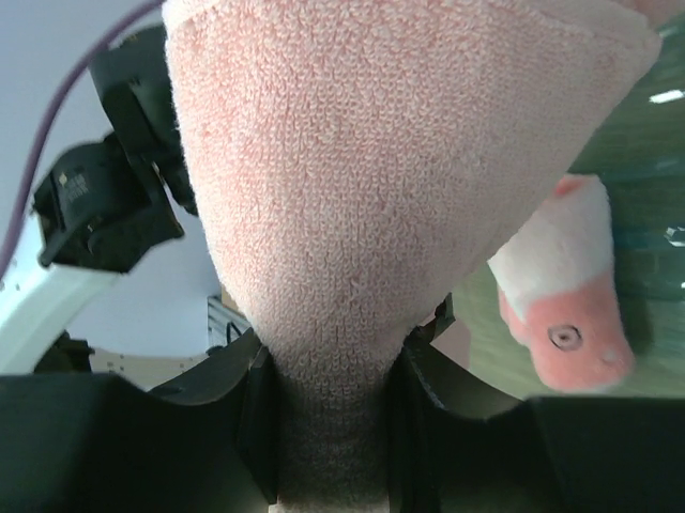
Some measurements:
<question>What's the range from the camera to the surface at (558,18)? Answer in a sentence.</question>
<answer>The z-distance from the camera to the surface at (558,18) is 72 mm.</answer>
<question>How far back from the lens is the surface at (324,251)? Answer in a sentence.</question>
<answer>The z-distance from the camera to the surface at (324,251) is 86 mm.</answer>
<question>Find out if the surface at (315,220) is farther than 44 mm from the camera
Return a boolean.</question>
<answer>true</answer>
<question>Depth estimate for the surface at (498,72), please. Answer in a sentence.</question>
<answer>Seen from the camera, the surface at (498,72) lies at a depth of 73 mm.</answer>
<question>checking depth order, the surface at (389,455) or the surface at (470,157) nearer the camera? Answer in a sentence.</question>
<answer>Between the surface at (389,455) and the surface at (470,157), the one closer to the camera is the surface at (470,157).</answer>
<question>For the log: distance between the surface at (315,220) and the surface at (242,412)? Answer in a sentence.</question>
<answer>A straight line from the surface at (315,220) to the surface at (242,412) would be 38 mm long.</answer>
